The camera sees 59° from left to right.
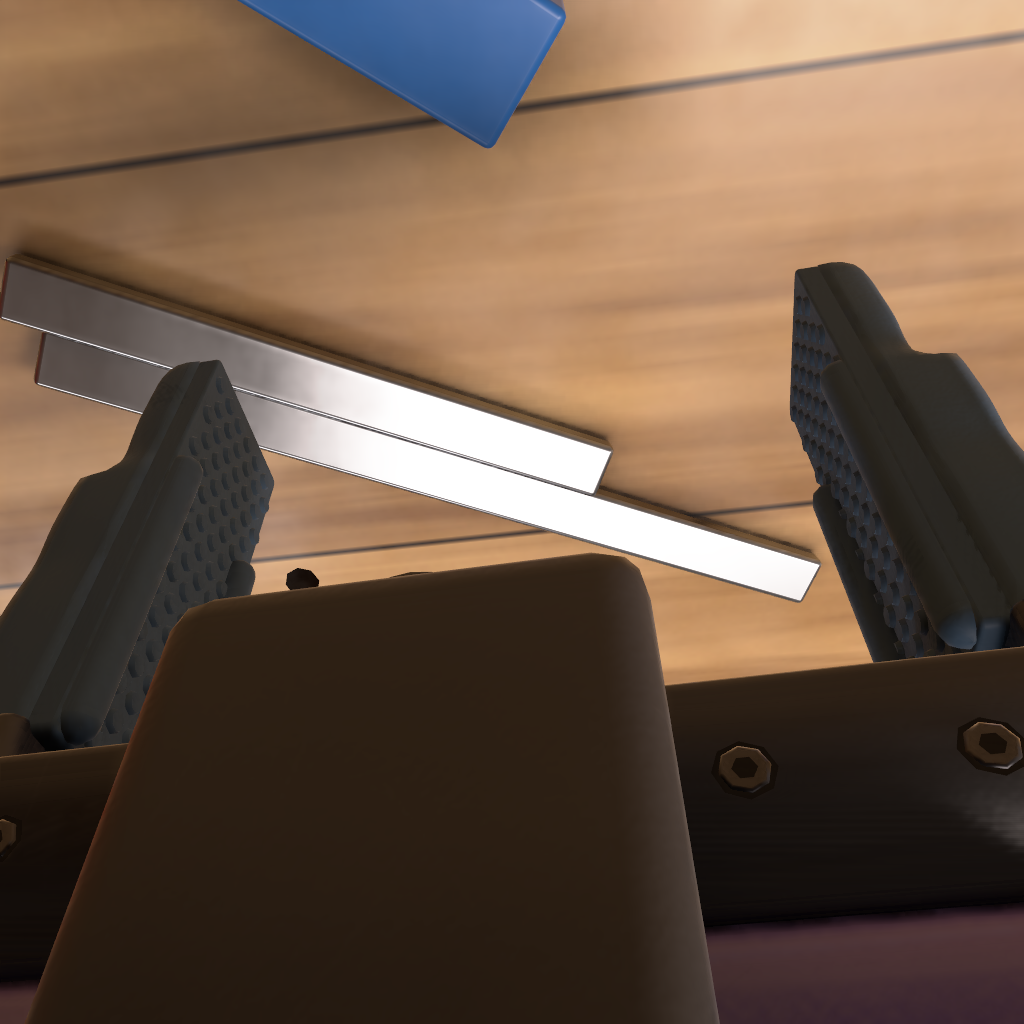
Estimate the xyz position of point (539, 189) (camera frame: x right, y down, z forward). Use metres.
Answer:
(0.007, -0.084, 0.236)

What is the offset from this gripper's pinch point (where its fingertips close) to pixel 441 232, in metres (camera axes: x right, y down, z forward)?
(-0.019, -0.053, 0.087)

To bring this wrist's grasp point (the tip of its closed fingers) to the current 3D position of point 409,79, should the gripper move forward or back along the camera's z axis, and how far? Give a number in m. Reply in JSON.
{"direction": "forward", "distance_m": 0.032}

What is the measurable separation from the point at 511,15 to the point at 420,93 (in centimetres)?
2.4

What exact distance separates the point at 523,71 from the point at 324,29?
41 millimetres

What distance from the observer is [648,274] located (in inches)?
9.92

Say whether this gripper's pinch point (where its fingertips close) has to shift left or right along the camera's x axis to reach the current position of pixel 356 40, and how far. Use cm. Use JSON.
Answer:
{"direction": "left", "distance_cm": 3.2}

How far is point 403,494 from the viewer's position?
304 mm

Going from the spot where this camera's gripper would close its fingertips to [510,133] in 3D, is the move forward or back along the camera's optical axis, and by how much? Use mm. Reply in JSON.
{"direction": "forward", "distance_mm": 70}

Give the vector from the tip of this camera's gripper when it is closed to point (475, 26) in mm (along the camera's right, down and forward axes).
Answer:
(-7, -76, 25)

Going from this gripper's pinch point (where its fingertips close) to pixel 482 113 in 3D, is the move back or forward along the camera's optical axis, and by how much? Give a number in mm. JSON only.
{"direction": "forward", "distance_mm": 36}

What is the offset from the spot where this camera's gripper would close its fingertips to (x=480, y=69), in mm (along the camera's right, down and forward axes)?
(-6, -70, 30)

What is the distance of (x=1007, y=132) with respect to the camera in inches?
8.94

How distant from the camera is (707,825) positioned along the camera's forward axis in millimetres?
65

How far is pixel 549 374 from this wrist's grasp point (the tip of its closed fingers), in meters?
0.119

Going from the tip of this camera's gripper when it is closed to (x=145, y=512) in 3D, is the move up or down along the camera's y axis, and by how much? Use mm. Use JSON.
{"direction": "down", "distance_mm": 22}

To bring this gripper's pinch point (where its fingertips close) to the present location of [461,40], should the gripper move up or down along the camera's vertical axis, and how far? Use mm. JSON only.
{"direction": "up", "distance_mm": 74}

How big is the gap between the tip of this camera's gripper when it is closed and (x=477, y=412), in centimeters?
11.6

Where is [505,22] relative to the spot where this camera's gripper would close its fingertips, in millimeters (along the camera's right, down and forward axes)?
(-1, -76, 25)

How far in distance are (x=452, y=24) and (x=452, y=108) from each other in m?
0.016
